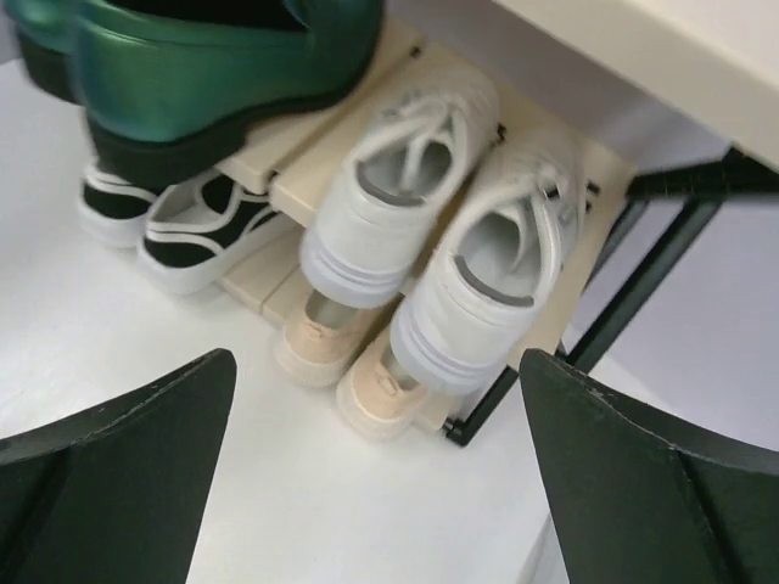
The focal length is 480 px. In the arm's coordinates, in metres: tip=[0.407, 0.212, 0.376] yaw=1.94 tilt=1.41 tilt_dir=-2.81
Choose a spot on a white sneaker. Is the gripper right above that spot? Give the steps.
White sneaker: pixel (528, 243)
Spot straight below the gripper: (294, 502)
Offset right in the image ≈ 0.105 m
Offset up in the image ≈ 0.110 m
Image right, in the arm's axes = (cos(yaw), sin(yaw)) = (cos(1.94), sin(1.94)) = (-0.361, 0.933)
Image up, in the arm's axes = (-sin(yaw), cos(yaw)) = (-0.933, -0.361)
Move = offset right · image right + offset up · image up = 0.105 · (-0.361, 0.933) + 0.110 · (-0.933, -0.361) = (-0.141, 0.058) m
Target = tip + move = (0.407, 0.212) + (-0.141, 0.058) = (0.266, 0.270) m
Distance to move = √((-0.141)² + 0.058²) = 0.152 m
Lined up (within 0.02 m)? 0.152 ≥ 0.02, so no
